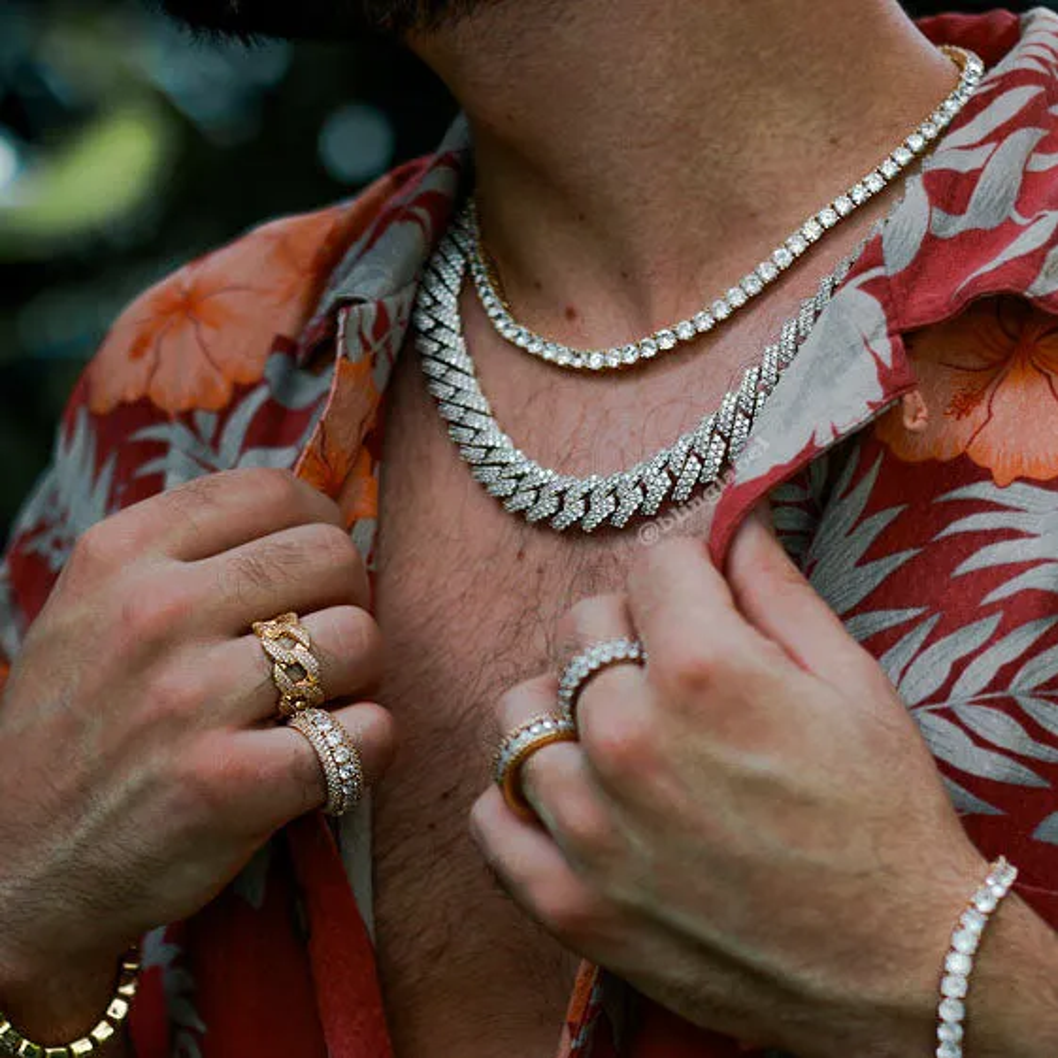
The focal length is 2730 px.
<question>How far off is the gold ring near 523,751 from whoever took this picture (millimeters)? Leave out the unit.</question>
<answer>650</answer>
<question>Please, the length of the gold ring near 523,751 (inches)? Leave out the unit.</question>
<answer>0.9</answer>
